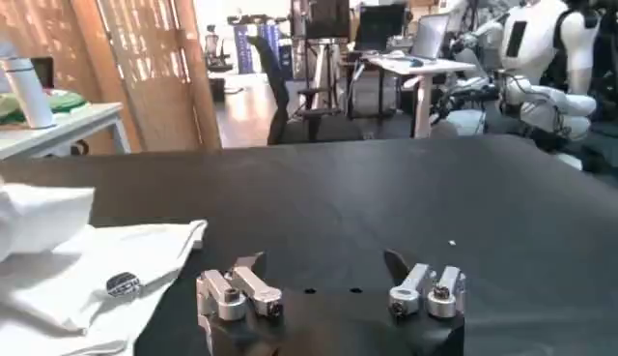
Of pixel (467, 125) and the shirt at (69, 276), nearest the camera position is the shirt at (69, 276).
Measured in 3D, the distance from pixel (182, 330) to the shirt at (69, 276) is 14.0 cm.
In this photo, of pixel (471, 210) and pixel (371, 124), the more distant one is pixel (371, 124).
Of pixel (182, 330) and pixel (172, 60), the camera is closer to pixel (182, 330).
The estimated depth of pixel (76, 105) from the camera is 115.9 cm.
